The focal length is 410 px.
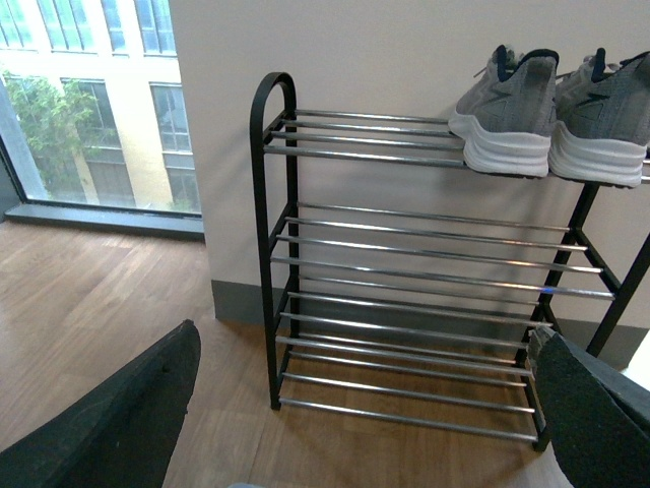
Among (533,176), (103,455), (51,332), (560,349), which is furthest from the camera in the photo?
(51,332)

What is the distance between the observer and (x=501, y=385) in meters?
0.818

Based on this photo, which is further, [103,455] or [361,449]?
[361,449]

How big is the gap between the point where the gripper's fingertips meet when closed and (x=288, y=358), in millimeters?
787

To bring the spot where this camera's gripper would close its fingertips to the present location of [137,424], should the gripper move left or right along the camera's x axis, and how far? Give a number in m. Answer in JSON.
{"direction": "left", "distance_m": 0.043}

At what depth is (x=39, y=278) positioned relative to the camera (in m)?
1.118

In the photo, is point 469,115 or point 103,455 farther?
point 469,115

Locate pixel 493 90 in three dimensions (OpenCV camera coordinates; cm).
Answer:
(17.0, -16.0, 40.6)

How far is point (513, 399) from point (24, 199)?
1.640 meters

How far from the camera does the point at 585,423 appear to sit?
0.259ft

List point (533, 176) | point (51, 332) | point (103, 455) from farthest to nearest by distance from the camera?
point (51, 332), point (533, 176), point (103, 455)

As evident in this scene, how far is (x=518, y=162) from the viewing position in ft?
1.324

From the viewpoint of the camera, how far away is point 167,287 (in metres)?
1.092

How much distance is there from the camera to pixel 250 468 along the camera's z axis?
2.251 ft

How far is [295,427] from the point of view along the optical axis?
2.456 feet

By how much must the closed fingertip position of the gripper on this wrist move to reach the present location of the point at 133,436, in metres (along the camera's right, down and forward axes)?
(-0.043, 0.012, -0.030)

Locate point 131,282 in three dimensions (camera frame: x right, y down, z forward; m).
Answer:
(-0.528, 0.089, 1.107)

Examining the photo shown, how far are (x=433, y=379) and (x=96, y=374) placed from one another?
699 millimetres

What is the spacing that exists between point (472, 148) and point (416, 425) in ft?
1.767

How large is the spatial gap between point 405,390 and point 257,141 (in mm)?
572

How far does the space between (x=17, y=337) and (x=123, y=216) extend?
0.527 metres

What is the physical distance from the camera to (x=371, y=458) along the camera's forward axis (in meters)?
0.702

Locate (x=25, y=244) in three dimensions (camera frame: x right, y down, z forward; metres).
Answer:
(-0.931, -0.016, 1.254)

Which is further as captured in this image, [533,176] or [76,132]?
[76,132]

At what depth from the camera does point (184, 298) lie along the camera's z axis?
1054 mm

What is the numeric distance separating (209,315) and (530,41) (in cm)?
84.8

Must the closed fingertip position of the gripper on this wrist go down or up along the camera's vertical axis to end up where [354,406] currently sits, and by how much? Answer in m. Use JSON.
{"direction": "down", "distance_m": 0.280}
